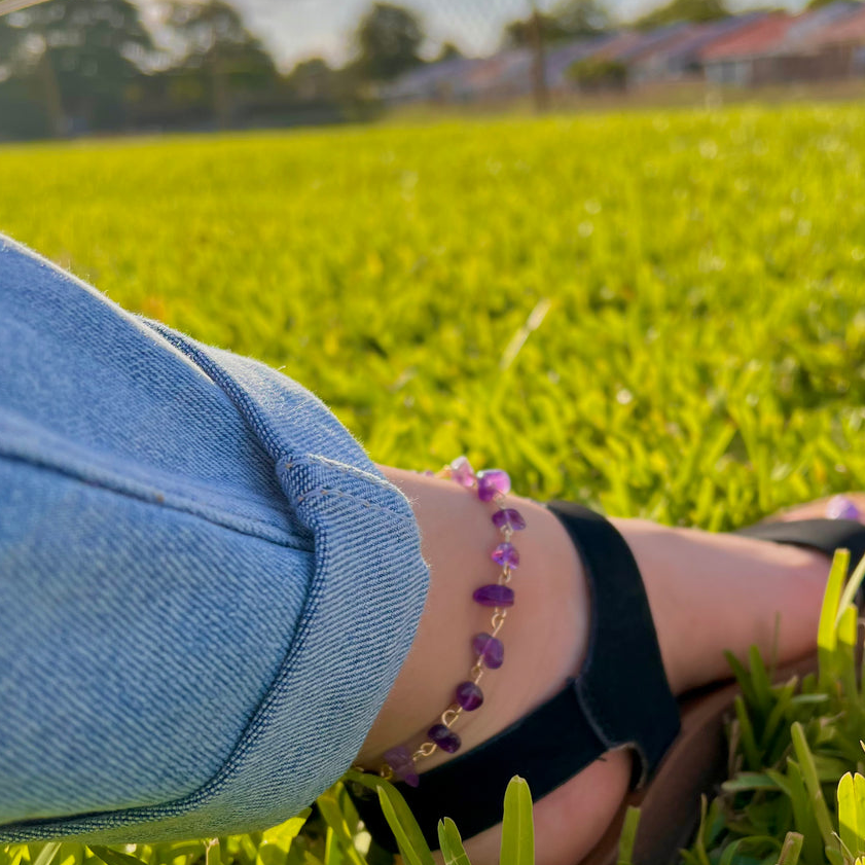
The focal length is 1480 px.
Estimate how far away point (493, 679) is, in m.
0.429
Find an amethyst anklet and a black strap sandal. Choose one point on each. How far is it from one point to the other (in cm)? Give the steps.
Amethyst anklet: pixel (484, 638), depth ≈ 42.6 cm
Black strap sandal: pixel (624, 711), depth ≈ 44.4 cm
Offset in the image plane ≈ 4.8 cm
Depth offset = 44.4 - 42.6 = 1.8 cm
Straight-line distance = √(offset in the image plane² + depth offset²) = √(4.8² + 1.8²) = 5.1 cm
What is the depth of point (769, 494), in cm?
61.3
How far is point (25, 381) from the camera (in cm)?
32.1
